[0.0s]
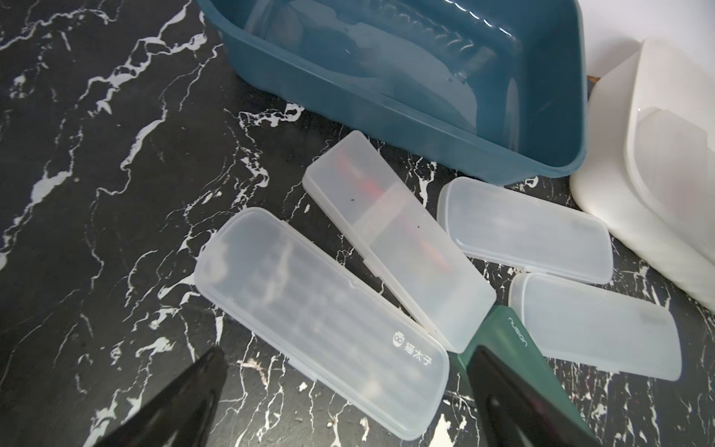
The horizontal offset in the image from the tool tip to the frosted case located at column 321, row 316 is 2.3 cm to the left.
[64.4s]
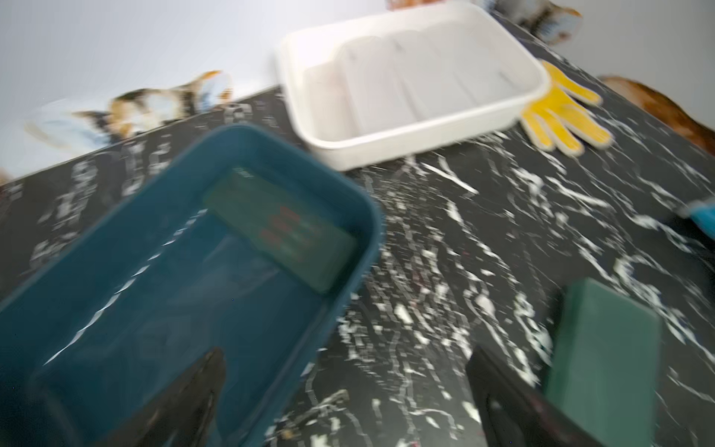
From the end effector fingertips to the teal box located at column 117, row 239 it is 31.1 cm.
